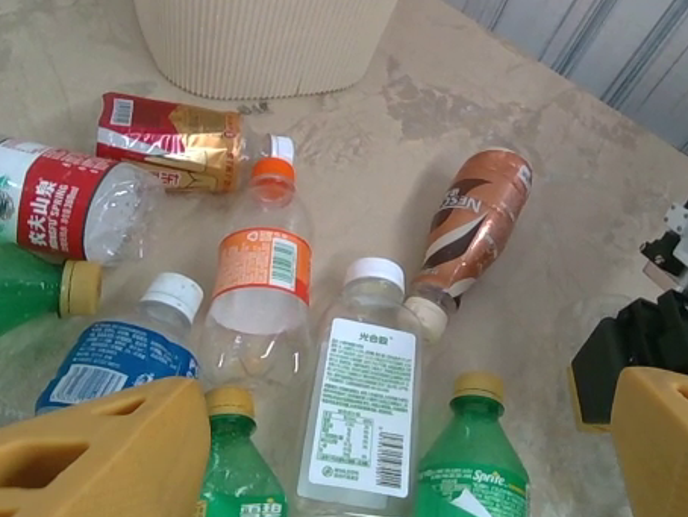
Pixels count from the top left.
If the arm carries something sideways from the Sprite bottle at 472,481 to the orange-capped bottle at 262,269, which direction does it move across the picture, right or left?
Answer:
left
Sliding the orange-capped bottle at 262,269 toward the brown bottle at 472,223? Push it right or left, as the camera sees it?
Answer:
right
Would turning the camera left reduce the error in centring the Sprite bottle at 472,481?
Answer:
no
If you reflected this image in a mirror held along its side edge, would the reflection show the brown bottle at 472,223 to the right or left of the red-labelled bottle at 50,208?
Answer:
left
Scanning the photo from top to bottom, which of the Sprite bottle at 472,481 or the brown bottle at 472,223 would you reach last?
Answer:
the Sprite bottle
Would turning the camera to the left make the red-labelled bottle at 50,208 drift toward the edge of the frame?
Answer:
no
